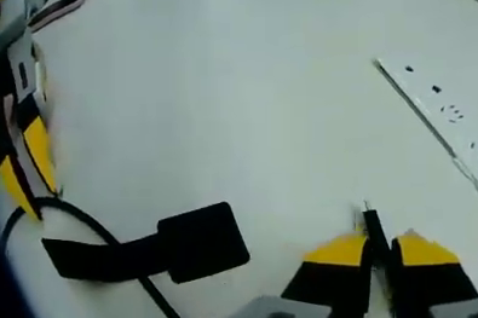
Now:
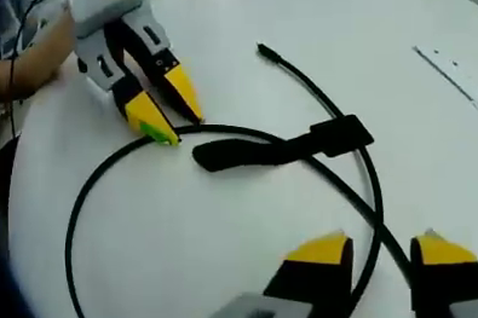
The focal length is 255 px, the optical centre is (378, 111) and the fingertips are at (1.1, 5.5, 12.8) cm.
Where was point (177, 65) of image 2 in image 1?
[36, 118]
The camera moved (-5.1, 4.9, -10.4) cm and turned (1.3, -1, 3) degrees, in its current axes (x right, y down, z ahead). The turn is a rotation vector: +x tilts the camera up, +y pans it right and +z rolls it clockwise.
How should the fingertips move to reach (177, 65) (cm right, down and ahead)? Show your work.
Same point in image 1: (36, 118)
Lens distortion: too large to triangulate
Depth ≈ 15.4 cm
Right of the camera ≈ -16.1 cm
Down from the camera ≈ -3.7 cm
Offset = (right, down, depth) - fingertips = (-16.1, -3.7, 15.4) - (1.1, 5.5, 12.8) = (-17.2, -9.2, 2.6) cm
Between the fingers? no
